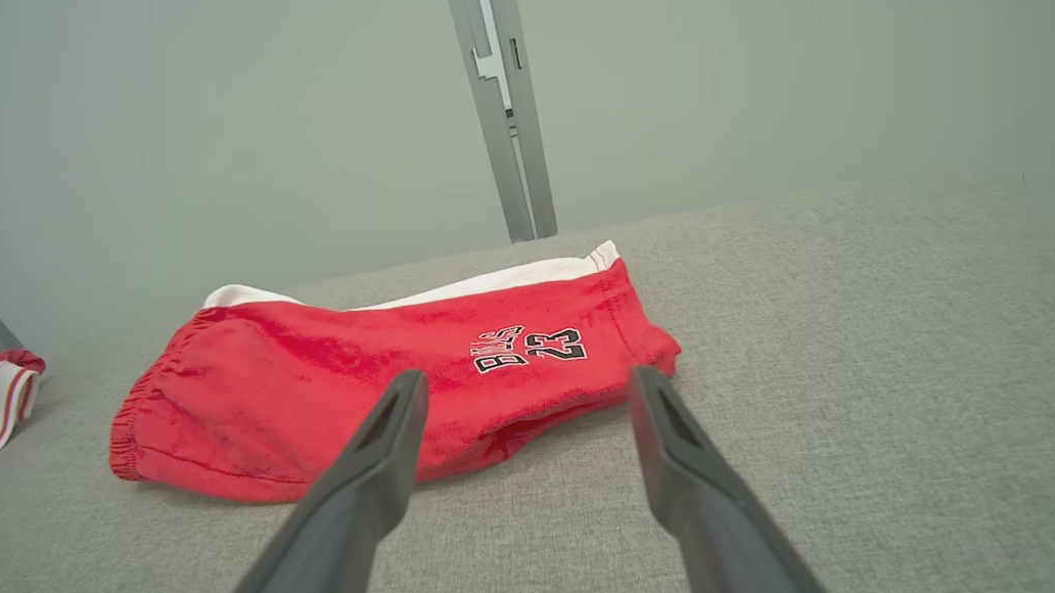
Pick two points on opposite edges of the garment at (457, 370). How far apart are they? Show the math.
Physical size ≈ 29.6 cm
Endpoints: (121, 409), (677, 345)
Size in the image = sqrt((677 - 121)^2 + (409 - 345)^2) = 560 px
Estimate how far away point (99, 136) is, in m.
0.709
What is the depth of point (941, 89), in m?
0.635
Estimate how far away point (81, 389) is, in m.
0.405
